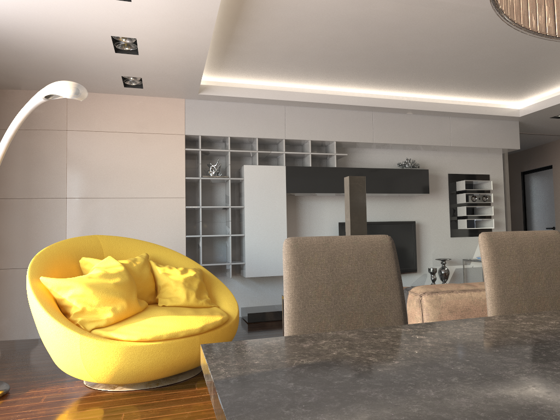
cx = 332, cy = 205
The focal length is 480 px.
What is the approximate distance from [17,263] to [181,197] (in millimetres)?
1688

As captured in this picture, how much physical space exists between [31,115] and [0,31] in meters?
1.55

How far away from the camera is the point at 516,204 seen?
969 centimetres

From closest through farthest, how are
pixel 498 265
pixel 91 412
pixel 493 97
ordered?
pixel 498 265 < pixel 91 412 < pixel 493 97

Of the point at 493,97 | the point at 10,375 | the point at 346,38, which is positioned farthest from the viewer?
the point at 493,97

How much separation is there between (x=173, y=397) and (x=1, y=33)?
2.91 m

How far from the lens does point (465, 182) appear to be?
6895 mm

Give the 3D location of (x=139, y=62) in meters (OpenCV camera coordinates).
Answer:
(-1.69, -1.24, 4.20)

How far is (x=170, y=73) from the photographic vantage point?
177 inches

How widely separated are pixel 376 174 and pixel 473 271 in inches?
84.6

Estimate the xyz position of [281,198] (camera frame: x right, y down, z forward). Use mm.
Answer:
(-597, -75, 5628)

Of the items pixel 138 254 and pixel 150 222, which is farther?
pixel 150 222

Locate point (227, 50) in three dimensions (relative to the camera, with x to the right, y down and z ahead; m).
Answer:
(-0.97, -1.44, 4.45)

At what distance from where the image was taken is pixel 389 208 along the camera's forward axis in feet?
21.3

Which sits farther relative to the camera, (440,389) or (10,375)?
(10,375)

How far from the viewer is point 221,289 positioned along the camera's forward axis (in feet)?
13.2

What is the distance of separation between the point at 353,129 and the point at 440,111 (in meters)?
1.17

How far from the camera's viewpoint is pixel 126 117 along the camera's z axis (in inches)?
202

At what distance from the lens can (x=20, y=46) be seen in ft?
12.4

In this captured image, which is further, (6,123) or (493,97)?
(493,97)

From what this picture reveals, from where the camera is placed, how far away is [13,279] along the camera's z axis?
4756 mm

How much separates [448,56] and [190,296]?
329cm

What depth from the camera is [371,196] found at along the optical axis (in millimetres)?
6431
